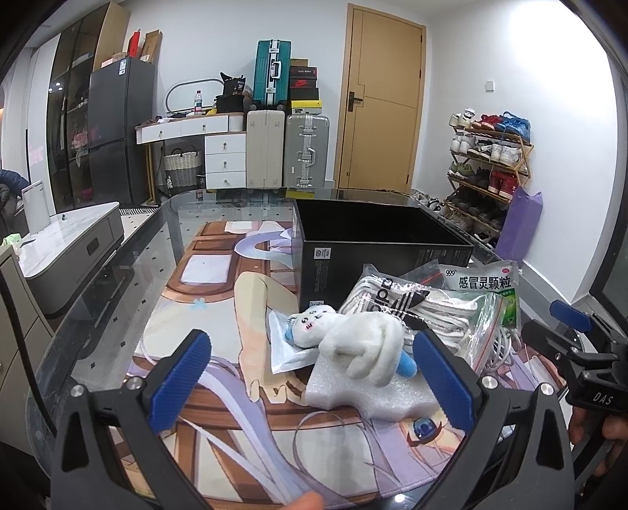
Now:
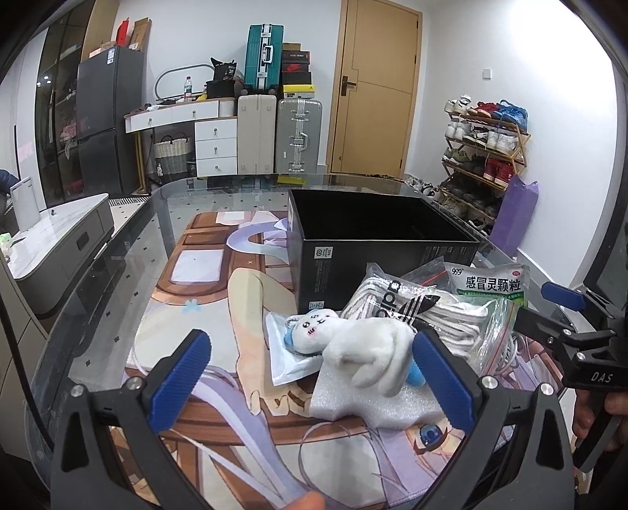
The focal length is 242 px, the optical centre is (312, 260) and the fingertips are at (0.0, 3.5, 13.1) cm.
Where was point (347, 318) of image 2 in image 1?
[343, 314]
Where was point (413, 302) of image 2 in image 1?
[404, 298]
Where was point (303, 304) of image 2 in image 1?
[303, 303]
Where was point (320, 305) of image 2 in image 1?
[319, 304]
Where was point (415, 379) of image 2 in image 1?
[406, 370]
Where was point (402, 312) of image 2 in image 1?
[394, 307]
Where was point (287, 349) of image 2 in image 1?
[287, 342]
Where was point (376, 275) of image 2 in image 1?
[371, 274]
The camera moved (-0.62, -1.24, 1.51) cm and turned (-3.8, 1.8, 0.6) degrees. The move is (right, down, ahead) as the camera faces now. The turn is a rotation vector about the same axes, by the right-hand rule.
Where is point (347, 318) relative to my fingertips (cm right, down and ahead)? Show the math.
Match in image 1: (343, 314)
Lens distortion: small
Without the rotation = (343, 314) rotated by (3.8, -1.8, -0.6) degrees = (335, 297)
Parallax in y = 297 - 318 = -21 px
Pixels from centre = 297 - 260 = 37 px
Depth = (focal length * move down - pixels from centre * move ahead) / parallax = (242 * (-1.24) - 37 * 1.51) / (-21) = (-300.08 - 55.87) / (-21) = -355.95 / (-21) = 16.9 cm
Right of the camera = (x - centre x) * depth / focal length = (347 - 312) * 16.9 / 242 = 2.4 cm
Down from the camera = (y - centre y) * depth / focal length = (318 - 260) * 16.9 / 242 = 4.1 cm
From the fingertips = (right, down, depth) - fingertips = (2.4, 4.1, 16.9) - (0.0, 3.5, 13.1) = (2.4, 0.6, 3.8) cm
Between the fingers? no
